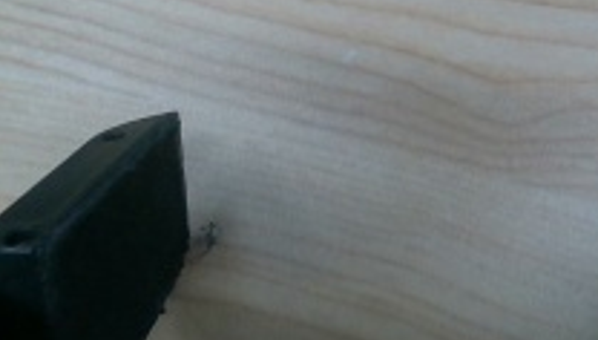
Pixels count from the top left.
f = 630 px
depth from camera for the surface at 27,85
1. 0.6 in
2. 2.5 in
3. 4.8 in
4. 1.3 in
3
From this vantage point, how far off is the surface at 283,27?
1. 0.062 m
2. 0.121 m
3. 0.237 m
2
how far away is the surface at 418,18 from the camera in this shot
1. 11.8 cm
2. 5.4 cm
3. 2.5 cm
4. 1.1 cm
1
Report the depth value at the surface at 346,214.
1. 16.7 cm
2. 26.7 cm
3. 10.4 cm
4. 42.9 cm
3
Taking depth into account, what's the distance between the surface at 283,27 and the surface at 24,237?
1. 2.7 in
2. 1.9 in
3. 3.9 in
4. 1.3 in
1
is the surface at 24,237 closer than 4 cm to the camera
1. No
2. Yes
1
